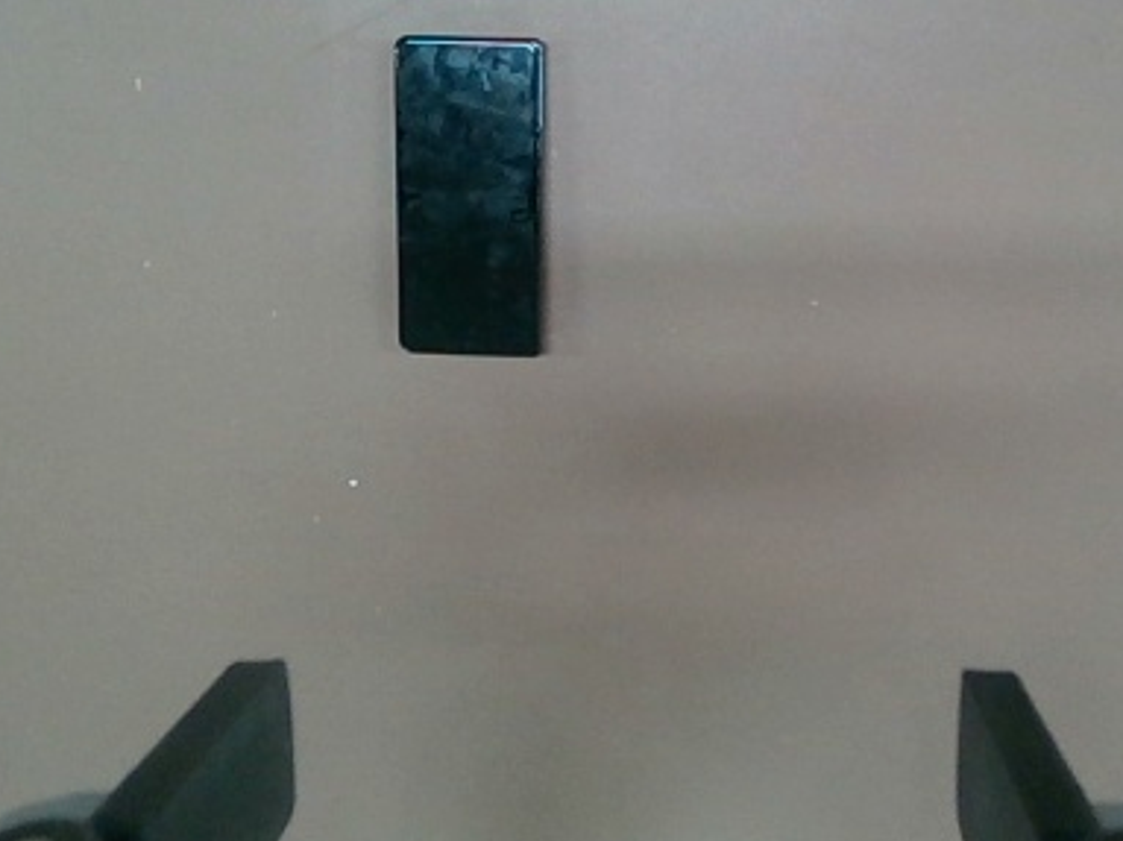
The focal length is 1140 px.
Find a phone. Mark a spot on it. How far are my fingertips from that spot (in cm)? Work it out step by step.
Where the fingertips would meet: pixel (636, 695), depth ≈ 16.4 cm
Phone: pixel (473, 95), depth ≈ 55.1 cm
Forward = object depth - fingertip depth = 55.1 - 16.4 = 38.7 cm
Right of the fingertips ≈ -10.5 cm
Down from the fingertips ≈ -15.1 cm
Distance = √(forward² + right² + down²) = √(38.7² + (-10.5)² + (-15.1)²) = 42.8 cm
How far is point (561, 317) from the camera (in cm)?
57.9
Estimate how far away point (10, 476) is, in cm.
59.9
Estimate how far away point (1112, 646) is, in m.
0.610
